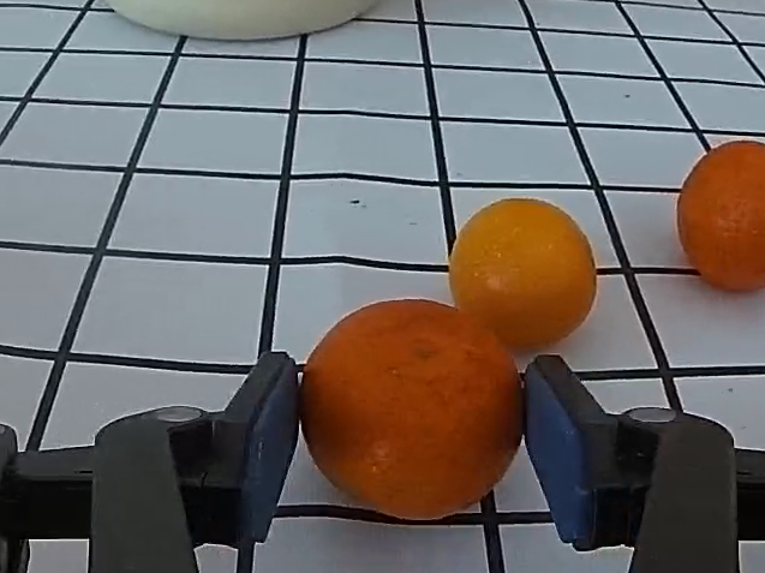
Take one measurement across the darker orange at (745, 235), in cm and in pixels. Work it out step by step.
Actual span ≈ 4.0 cm
Endpoints: (745, 141), (745, 293)
Span in the image = 293 - 141 = 152 px
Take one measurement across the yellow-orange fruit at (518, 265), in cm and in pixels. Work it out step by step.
Actual span ≈ 3.4 cm
Endpoints: (466, 224), (585, 318)
Span in the image = sqrt((585 - 466)^2 + (318 - 224)^2) = 152 px
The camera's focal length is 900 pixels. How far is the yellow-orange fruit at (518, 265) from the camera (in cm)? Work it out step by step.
Distance from the camera = focal length * actual span / span in the image = 900 * 3.4 / 152 = 20.1 cm
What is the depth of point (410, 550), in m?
0.156
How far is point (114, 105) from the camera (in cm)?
28.7
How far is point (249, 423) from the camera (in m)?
0.109
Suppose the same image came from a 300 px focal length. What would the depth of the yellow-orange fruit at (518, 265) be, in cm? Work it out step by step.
Distance from the camera = focal length * actual span / span in the image = 300 * 3.4 / 152 = 6.7 cm
